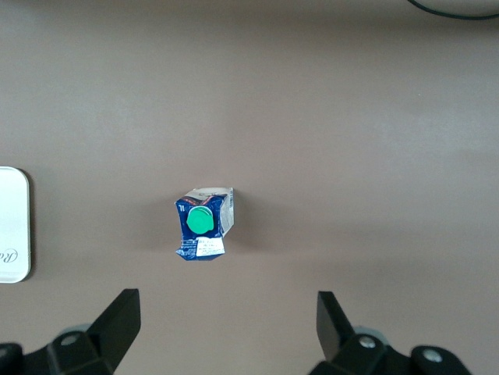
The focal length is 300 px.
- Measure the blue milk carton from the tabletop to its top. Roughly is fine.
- roughly 198 mm
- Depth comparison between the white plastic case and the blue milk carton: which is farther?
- the white plastic case
